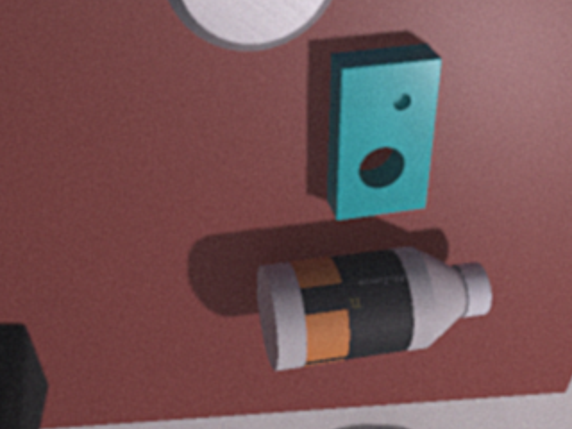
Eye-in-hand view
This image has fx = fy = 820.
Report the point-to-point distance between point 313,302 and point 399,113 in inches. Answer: 4.2
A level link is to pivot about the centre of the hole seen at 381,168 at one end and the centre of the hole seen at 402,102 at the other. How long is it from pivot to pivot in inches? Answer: 1.5
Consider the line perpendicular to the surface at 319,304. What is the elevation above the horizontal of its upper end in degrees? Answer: 42
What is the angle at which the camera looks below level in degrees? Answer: 53
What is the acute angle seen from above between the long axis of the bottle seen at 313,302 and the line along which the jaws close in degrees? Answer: 1
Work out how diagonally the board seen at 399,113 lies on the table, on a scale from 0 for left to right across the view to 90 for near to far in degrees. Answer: 90
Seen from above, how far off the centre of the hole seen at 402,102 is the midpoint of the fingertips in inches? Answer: 5.4
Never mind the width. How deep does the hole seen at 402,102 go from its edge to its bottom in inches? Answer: 0.2
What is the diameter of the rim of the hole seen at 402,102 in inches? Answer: 0.4
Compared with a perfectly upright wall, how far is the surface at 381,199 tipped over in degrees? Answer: 90
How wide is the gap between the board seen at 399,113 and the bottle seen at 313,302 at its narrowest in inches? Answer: 1.0
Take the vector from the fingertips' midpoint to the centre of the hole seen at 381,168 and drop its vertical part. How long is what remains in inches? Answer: 6.2
